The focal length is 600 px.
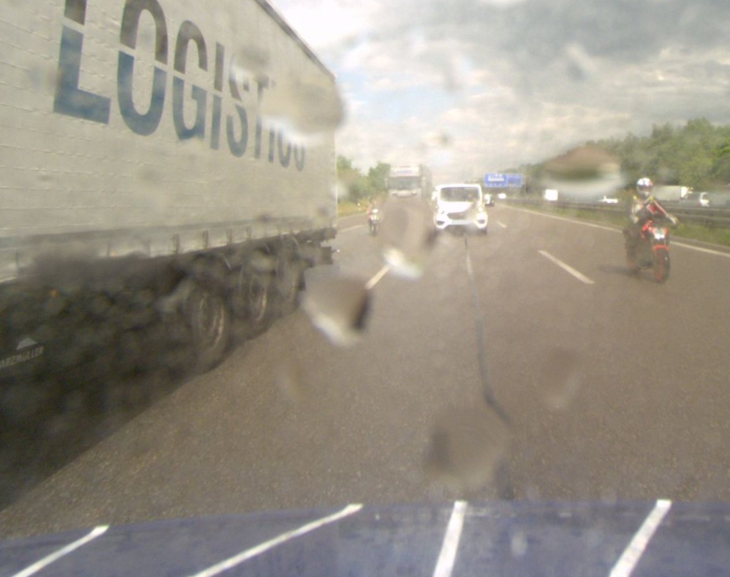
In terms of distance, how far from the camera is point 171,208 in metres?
4.86

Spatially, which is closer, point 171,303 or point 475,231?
point 171,303

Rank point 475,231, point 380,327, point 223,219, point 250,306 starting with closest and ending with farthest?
point 223,219
point 250,306
point 380,327
point 475,231

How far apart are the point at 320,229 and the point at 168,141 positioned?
511 centimetres

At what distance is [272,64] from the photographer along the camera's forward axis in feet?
23.7

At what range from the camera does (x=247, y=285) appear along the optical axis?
6.76 m

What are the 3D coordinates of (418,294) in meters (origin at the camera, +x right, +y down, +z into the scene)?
(0.95, 0.09, 10.29)

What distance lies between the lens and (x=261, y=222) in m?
6.85

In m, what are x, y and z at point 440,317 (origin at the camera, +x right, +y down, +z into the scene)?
(1.05, 0.39, 8.21)

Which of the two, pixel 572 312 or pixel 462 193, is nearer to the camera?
pixel 572 312

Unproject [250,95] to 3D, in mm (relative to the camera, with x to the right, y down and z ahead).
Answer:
(-1220, -2106, 6580)

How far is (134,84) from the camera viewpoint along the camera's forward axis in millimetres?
4262

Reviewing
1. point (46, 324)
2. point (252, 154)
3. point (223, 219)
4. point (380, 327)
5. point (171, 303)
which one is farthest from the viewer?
point (380, 327)

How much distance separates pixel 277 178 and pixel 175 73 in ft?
8.26

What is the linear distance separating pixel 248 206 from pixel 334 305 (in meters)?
3.43

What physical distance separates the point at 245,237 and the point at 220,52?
1899mm

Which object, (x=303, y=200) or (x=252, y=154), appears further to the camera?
(x=303, y=200)

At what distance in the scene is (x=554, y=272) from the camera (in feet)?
38.7

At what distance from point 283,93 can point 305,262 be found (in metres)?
2.84

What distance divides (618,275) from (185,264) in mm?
8506

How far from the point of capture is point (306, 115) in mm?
8938

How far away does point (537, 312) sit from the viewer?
8.08 m

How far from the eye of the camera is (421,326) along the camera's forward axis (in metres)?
7.77
